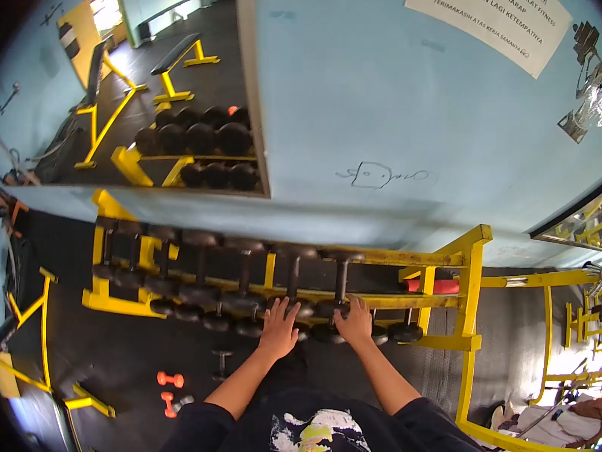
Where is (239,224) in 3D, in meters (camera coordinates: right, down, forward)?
(-0.318, -0.010, 1.178)

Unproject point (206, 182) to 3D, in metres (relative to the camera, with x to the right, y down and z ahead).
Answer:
(-0.543, -0.250, 1.245)

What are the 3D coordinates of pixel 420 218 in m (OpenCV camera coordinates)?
(0.489, -0.030, 0.862)

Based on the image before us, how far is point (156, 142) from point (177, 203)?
374 mm

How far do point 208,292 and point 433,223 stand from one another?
912 mm

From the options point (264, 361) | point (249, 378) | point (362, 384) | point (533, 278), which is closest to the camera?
point (249, 378)

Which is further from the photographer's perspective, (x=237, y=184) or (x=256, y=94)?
(x=237, y=184)

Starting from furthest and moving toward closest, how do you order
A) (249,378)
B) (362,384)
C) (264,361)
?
(362,384), (264,361), (249,378)

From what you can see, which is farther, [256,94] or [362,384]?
[362,384]

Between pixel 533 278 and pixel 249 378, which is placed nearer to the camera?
pixel 249 378

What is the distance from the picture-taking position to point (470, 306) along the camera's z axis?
689 mm

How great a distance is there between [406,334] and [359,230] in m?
0.554

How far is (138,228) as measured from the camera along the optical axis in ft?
2.127

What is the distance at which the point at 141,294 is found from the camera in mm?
1049

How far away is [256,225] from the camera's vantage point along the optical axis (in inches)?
46.30

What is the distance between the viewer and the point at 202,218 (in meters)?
1.163

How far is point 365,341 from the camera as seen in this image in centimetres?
48.2

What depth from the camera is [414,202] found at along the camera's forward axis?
0.759m

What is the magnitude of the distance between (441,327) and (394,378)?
124.1 centimetres

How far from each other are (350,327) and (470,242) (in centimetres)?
60.7

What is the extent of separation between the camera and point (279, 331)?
53.6 cm

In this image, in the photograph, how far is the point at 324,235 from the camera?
111.1 centimetres

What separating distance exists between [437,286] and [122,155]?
6.518 ft
